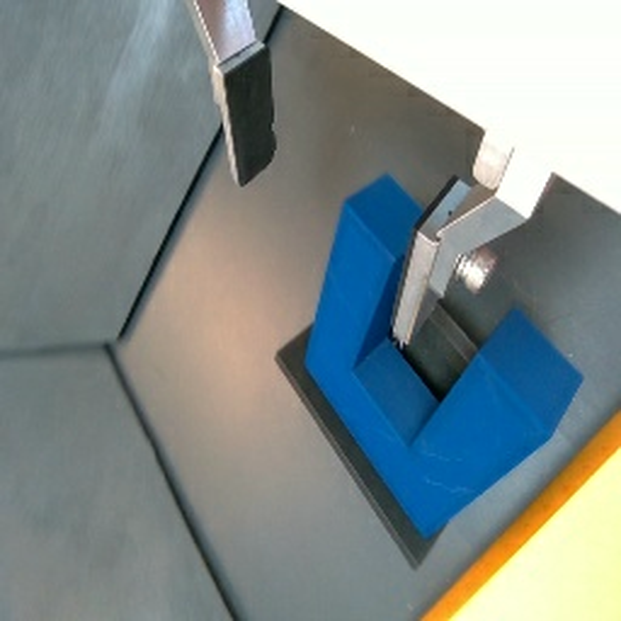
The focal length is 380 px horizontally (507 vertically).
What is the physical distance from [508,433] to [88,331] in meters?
0.347

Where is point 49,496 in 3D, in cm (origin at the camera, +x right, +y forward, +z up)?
(-20.7, 30.5, -11.4)

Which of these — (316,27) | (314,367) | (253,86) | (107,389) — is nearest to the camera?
(253,86)

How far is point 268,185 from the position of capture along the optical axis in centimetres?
29.1

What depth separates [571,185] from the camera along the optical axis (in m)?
0.200

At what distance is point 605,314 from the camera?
0.628ft

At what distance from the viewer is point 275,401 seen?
28.1 centimetres

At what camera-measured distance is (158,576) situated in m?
0.289

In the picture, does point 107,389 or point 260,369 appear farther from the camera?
point 107,389

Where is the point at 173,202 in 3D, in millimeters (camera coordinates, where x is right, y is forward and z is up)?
(-110, 320, 68)

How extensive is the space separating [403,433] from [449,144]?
135 mm

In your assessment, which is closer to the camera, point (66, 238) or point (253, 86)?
point (253, 86)

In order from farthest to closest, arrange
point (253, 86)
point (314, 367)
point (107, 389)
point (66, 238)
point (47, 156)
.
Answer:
point (107, 389)
point (66, 238)
point (47, 156)
point (314, 367)
point (253, 86)

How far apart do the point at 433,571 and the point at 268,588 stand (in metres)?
0.122

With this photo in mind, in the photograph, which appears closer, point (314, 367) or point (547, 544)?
point (547, 544)

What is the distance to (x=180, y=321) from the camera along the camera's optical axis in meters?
0.328

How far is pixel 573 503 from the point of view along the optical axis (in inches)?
6.48

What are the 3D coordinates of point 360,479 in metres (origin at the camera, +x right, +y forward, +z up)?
(0.032, 0.211, -0.071)

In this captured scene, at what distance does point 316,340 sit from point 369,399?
1.57 inches

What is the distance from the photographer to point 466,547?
217mm

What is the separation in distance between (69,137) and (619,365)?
15.01 inches

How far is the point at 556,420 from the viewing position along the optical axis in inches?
4.93

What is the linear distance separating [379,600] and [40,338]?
1.094 ft
